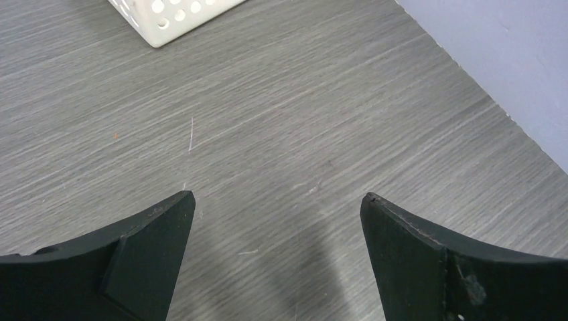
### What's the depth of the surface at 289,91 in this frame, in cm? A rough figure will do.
~24 cm

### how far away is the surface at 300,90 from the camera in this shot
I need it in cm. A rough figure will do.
~24 cm

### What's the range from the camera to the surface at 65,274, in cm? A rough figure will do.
~6 cm

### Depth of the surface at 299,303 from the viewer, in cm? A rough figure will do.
~18 cm

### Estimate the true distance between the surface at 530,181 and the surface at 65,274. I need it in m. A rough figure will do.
~0.29 m

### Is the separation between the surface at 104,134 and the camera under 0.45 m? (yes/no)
yes

